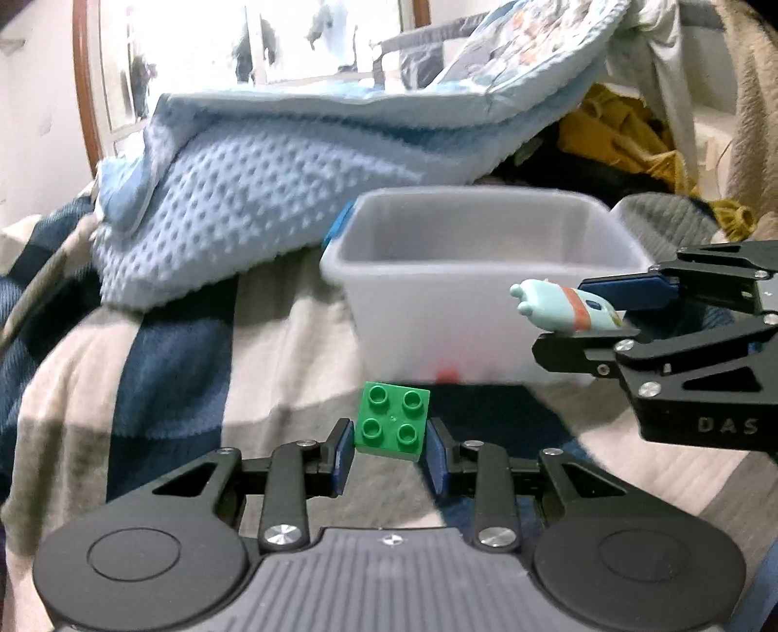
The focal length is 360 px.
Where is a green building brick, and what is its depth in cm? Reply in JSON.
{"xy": [392, 421], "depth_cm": 15.5}
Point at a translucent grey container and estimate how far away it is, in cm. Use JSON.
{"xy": [486, 272], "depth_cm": 24.5}
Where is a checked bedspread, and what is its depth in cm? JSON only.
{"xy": [160, 368], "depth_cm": 32.6}
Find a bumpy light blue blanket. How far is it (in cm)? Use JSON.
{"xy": [232, 193], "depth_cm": 35.4}
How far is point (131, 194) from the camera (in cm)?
31.7
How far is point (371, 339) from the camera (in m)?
0.33
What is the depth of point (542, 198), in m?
0.36
